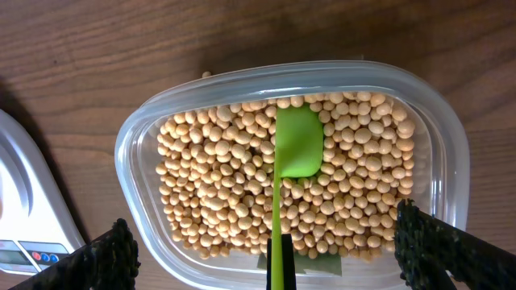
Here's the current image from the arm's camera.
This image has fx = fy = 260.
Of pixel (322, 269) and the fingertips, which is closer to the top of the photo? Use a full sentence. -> The fingertips are closer to the top edge than pixel (322, 269).
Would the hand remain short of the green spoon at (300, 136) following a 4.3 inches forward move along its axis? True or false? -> false
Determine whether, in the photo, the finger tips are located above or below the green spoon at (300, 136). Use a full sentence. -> In the photo, the finger tips are below the green spoon at (300, 136).
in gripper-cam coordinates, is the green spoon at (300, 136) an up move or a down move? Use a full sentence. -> For pointing at the green spoon at (300, 136), the required shift in the wrist image is up.
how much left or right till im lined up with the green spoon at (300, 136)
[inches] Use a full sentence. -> Taken left-right from the claw, the green spoon at (300, 136) is located 0.9 inches right.
